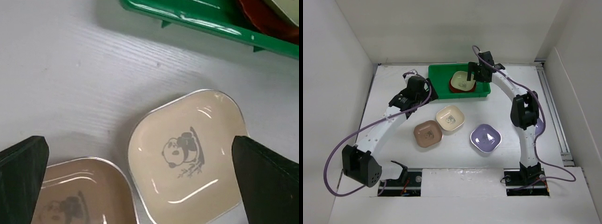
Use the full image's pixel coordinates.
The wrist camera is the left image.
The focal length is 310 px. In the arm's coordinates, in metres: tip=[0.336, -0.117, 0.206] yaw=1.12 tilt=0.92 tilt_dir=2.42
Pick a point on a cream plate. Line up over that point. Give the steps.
Cream plate: at (188, 161)
Where the gripper would land: (84, 121)
Error right in the picture ≈ 0.121 m
Error up in the picture ≈ -0.050 m
Picture right, in the arm's axes = (cos(yaw), sin(yaw)) = (cos(1.12), sin(1.12)) = (0.436, 0.900)
Picture up, in the arm's axes = (-sin(yaw), cos(yaw)) = (-0.900, 0.436)
Move = error right * picture right + error up * picture up = 0.121 * (0.436, 0.900) + (-0.050) * (-0.900, 0.436) = (0.098, 0.087) m
Goal = tip + move = (0.336, -0.117) + (0.098, 0.087) = (0.434, -0.030) m
Distance to move = sqrt(0.098^2 + 0.087^2) = 0.131 m
Lined up before the move (within 0.02 m)? 0.131 >= 0.02, so no
